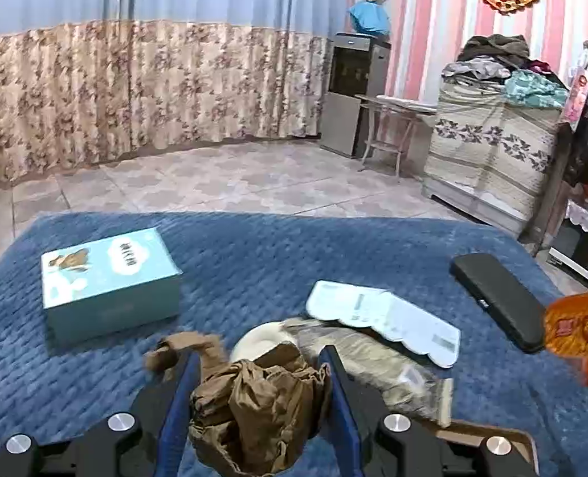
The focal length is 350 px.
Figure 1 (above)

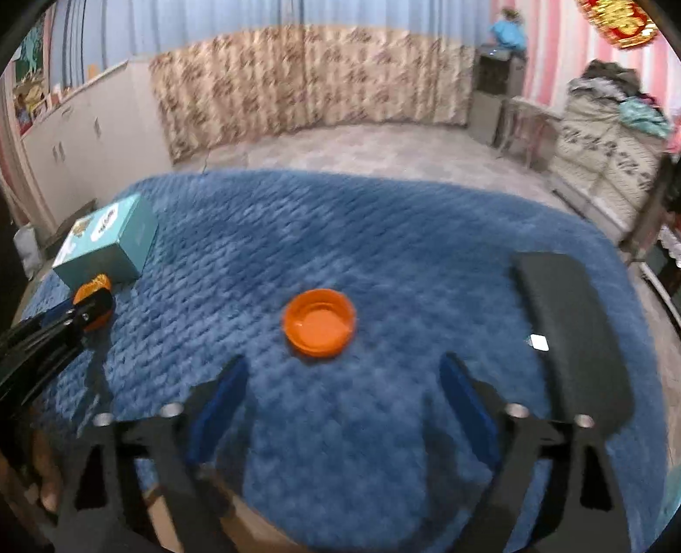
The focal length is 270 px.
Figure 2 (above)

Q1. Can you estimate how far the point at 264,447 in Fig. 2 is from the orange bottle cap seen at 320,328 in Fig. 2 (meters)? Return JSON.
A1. {"result_m": 0.08}

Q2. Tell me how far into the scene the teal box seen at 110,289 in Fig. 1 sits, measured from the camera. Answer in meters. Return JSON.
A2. {"result_m": 0.23}

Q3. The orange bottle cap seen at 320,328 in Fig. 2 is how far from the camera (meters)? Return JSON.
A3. {"result_m": 0.16}

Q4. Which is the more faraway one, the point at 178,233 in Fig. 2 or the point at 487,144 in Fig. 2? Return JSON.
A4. {"result": "point at 487,144 in Fig. 2"}

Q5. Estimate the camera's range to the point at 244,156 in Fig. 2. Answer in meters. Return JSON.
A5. {"result_m": 1.68}

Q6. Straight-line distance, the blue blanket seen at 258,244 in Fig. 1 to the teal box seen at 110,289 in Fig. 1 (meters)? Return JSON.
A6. {"result_m": 0.18}

